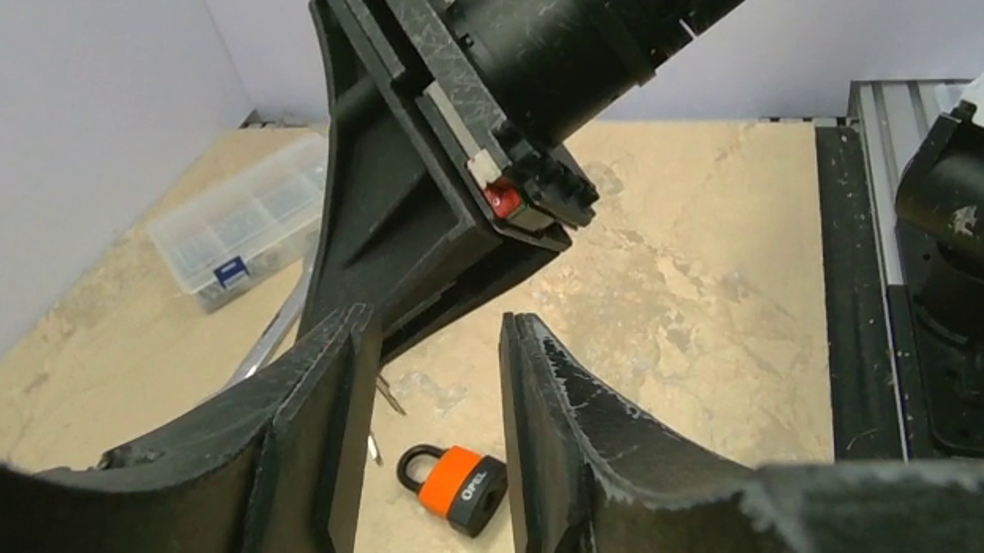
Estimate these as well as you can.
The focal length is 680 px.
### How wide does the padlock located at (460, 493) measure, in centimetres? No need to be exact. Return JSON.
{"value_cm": 4}

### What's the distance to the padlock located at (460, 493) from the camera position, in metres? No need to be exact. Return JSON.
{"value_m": 0.40}

